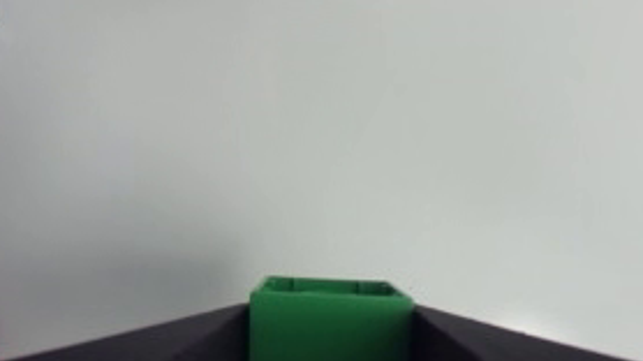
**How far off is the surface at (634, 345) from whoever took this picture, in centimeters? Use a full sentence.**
The surface at (634, 345) has a depth from the camera of 20.3 centimeters.

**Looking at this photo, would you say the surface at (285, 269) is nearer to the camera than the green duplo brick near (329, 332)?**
no

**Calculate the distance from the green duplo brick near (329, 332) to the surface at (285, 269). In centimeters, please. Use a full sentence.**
The estimated distance from the surface at (285, 269) to the green duplo brick near (329, 332) is 10.6 centimeters.

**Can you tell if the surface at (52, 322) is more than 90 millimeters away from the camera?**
yes

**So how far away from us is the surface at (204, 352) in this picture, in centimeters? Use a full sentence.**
The distance from the camera to the surface at (204, 352) is 7.3 centimeters.

